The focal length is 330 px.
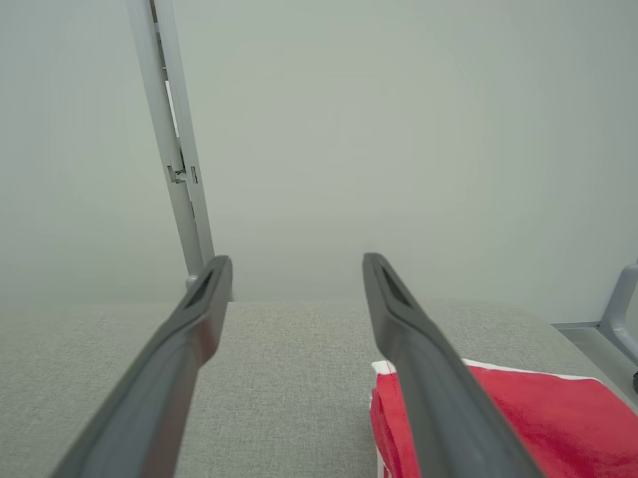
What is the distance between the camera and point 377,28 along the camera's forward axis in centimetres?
56.1

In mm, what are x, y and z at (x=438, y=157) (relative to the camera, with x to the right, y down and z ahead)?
(230, -159, 659)

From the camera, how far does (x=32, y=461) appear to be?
22.8 cm

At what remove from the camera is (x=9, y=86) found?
56.5 centimetres

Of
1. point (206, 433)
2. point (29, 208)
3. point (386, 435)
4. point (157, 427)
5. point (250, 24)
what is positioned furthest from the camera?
point (29, 208)

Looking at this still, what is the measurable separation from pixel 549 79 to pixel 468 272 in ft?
1.321

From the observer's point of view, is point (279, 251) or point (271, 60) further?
point (279, 251)

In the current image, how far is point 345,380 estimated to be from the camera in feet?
1.060

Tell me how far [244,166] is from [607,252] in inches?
31.89

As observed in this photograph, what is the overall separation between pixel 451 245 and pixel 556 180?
0.764 feet

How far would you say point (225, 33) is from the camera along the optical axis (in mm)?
549

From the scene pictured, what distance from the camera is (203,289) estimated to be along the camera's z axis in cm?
9.2

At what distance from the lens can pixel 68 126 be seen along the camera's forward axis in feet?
1.984

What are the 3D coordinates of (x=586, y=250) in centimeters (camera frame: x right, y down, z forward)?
(58.4, 2.5, 76.2)

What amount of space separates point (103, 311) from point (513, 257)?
0.799m

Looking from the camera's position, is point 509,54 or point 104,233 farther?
point 104,233

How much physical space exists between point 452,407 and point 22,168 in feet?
2.932

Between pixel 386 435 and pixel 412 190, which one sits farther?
pixel 412 190

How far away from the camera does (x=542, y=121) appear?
64.1 cm

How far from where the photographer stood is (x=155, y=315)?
0.411 meters

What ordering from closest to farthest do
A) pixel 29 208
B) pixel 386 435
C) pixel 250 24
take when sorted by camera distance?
pixel 386 435, pixel 250 24, pixel 29 208

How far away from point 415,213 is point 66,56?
29.46 inches

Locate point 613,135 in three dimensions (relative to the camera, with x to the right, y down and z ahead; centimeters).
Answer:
(55.9, -19.7, 65.9)
